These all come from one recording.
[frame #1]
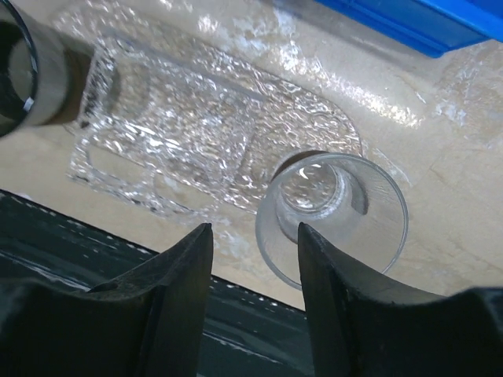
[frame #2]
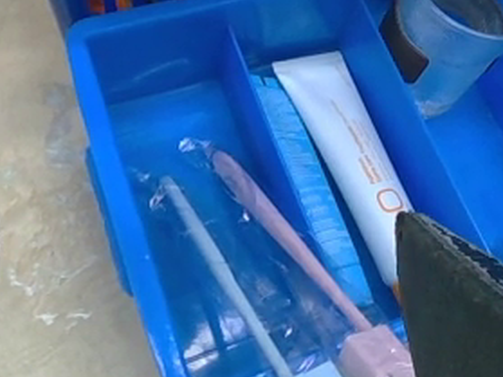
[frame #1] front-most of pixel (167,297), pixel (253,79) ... Pixel (167,297)
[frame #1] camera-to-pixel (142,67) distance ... 182 millimetres
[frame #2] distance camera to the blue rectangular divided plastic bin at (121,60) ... 380 millimetres
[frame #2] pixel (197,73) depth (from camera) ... 419 millimetres
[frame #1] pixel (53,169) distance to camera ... 282 millimetres
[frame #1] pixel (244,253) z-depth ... 298 millimetres
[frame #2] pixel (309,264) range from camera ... 341 millimetres
